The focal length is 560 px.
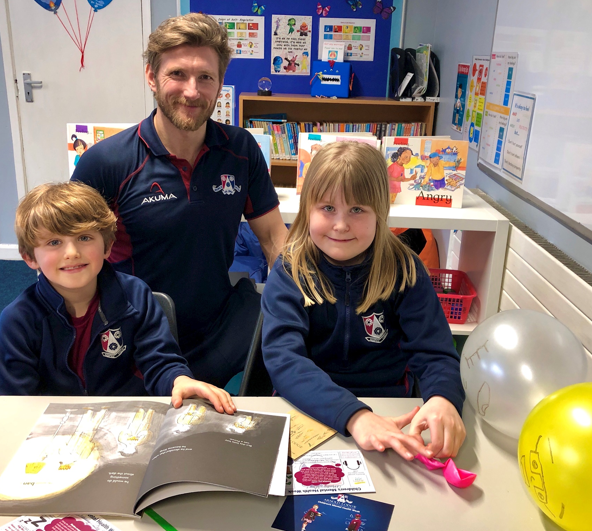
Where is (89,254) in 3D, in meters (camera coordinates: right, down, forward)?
(-0.46, -0.02, 1.25)

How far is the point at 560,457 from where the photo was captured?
0.76 meters

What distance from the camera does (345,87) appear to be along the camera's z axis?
3649 millimetres

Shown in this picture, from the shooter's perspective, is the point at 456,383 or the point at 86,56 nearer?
the point at 456,383

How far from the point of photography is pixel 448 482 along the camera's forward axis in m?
0.89

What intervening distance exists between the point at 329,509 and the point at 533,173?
1554 mm

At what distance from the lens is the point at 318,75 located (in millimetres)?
3666

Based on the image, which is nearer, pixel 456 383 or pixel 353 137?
pixel 456 383

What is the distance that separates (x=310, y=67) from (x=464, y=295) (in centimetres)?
225

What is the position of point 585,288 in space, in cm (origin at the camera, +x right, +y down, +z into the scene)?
(73, 6, 141)

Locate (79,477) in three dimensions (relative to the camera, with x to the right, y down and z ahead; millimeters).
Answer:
(-329, 323, 853)

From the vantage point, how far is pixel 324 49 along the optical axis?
3683mm

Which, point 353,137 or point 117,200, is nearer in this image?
point 117,200

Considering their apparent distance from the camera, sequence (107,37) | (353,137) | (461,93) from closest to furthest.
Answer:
(353,137), (461,93), (107,37)

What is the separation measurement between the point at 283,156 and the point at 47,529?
316cm

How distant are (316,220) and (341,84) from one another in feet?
8.65

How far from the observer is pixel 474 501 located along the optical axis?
0.86 meters

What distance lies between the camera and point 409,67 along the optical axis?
11.7ft

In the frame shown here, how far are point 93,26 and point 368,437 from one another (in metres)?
3.60

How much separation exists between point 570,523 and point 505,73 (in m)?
2.00

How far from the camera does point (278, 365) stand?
1159mm

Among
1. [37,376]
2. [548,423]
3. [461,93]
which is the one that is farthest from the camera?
[461,93]

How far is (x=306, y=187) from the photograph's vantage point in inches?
51.1
